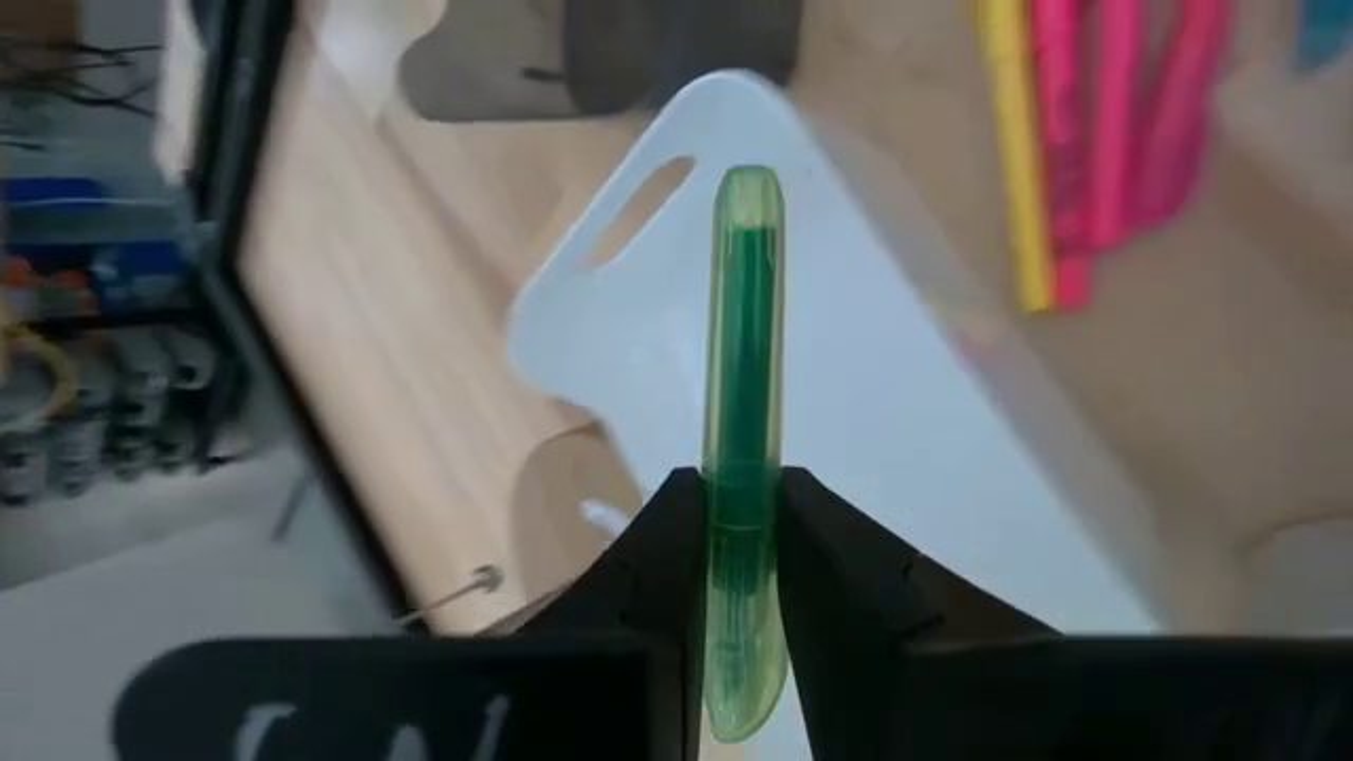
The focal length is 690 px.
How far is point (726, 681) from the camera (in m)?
0.106
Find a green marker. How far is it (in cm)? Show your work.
Position in the image: (745, 362)
Edges: (702, 455), (779, 455)
Apparent size = 779 - 702 = 77 px
Physical size ≈ 1.1 cm
Distance from the camera = focal length × physical size / apparent size = 690 × 1.1 / 77 = 9.9 cm
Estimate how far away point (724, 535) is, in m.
0.099
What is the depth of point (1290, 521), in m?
0.187
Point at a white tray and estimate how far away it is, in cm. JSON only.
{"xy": [888, 423], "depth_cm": 24.9}
